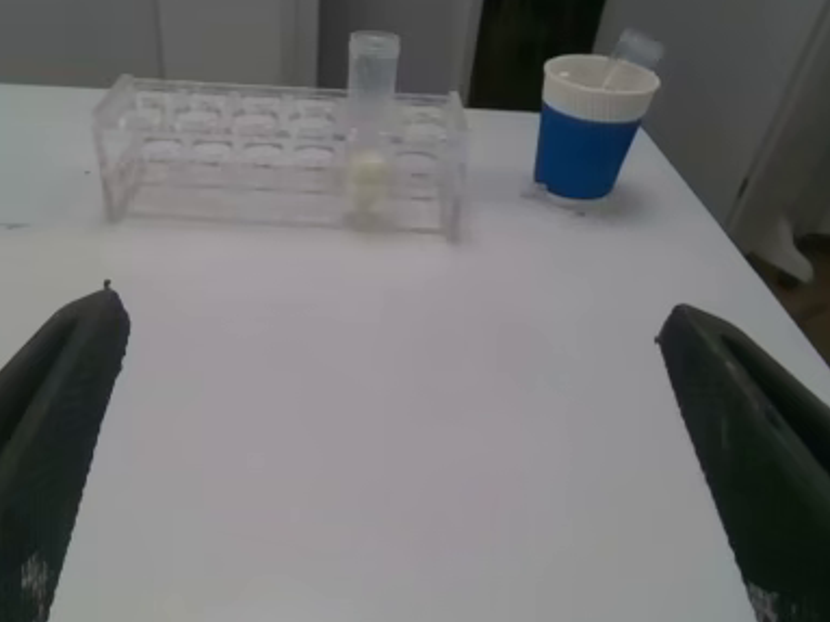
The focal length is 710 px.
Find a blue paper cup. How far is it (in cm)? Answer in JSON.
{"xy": [592, 85], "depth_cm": 50.3}
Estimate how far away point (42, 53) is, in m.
1.334
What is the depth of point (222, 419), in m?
0.338
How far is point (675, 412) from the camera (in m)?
0.353
